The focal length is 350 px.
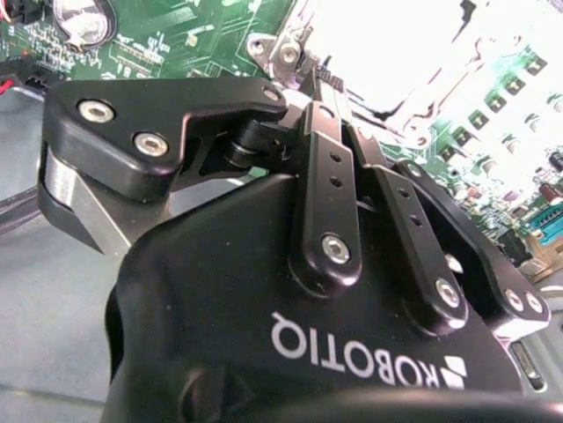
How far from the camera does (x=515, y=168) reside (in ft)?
0.626

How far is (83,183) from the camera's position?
6.9 centimetres

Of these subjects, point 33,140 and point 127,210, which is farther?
point 33,140

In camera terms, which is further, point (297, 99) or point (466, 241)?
point (297, 99)

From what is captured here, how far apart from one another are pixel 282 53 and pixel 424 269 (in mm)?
110

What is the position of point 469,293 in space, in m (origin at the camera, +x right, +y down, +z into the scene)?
(0.047, 0.021, 0.087)

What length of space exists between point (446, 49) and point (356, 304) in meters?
0.127

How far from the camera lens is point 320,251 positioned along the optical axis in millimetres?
62

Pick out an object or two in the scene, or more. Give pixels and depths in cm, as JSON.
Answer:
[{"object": "glaring bright socket", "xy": [396, 53], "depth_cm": 14.3}]

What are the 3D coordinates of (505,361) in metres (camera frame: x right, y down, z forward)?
(0.046, 0.031, 0.071)

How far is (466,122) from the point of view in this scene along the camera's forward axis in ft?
0.565

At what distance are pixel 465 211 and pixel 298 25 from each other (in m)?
0.147

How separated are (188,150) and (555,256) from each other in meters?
0.227

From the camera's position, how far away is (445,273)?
0.073 m

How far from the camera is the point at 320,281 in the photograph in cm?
6.0

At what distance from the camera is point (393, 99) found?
0.514 ft

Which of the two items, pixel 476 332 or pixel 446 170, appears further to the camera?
pixel 446 170

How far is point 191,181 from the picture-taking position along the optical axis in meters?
0.101
